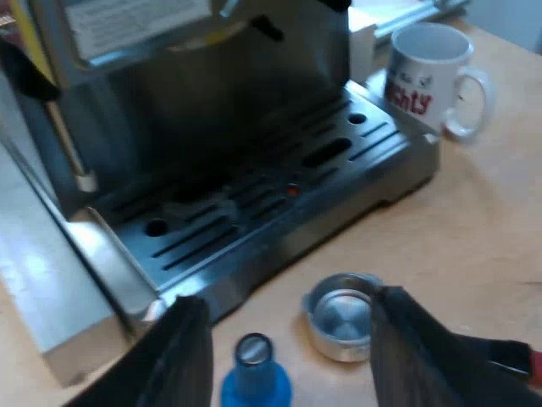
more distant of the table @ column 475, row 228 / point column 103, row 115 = The table @ column 475, row 228.
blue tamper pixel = column 253, row 382
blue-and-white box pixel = Not in the image.
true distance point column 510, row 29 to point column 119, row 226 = 70.4 cm.
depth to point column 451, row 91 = 52.2 cm.
